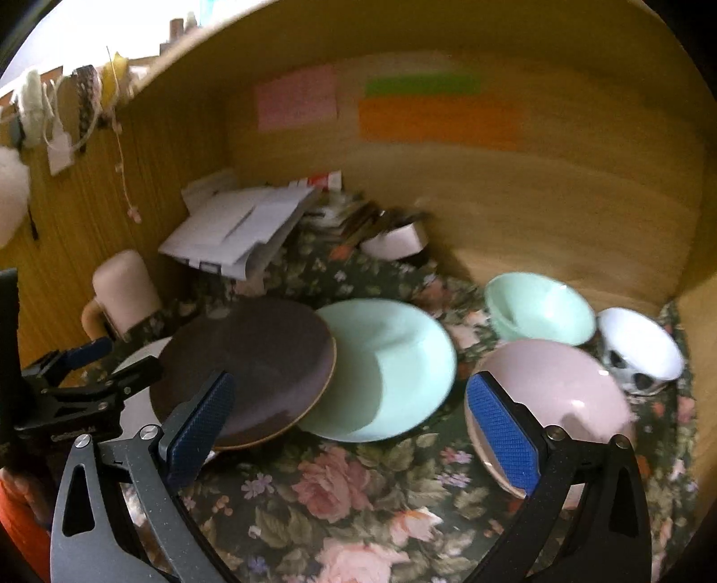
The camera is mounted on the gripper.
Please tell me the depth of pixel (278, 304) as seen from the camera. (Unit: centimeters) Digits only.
31.9

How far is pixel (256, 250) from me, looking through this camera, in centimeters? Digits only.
26.4

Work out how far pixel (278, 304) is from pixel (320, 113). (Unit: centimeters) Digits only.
27.2

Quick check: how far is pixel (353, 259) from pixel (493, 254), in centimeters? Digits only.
19.4

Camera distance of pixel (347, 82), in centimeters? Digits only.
28.5

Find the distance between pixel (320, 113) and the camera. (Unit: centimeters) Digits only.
32.8

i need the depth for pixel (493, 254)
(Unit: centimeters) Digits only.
33.8

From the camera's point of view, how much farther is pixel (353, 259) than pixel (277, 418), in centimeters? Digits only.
10.5

